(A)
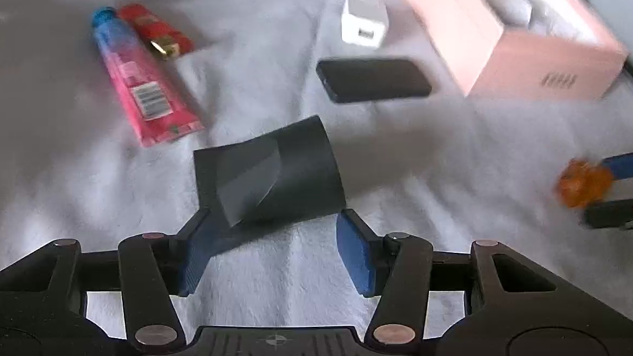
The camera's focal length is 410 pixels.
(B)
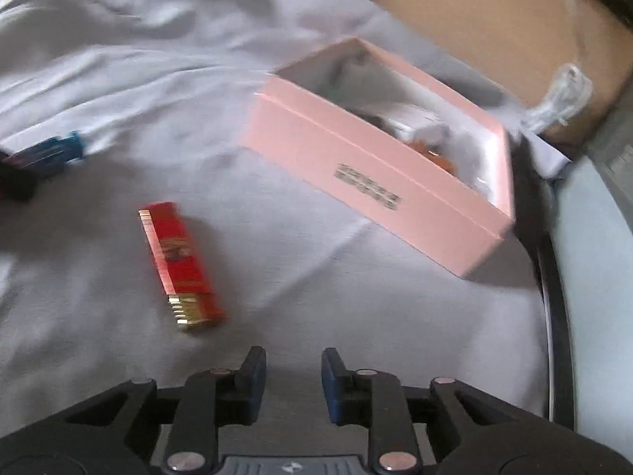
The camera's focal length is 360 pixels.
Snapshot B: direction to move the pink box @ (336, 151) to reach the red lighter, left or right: left
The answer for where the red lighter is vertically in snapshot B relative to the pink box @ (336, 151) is down.
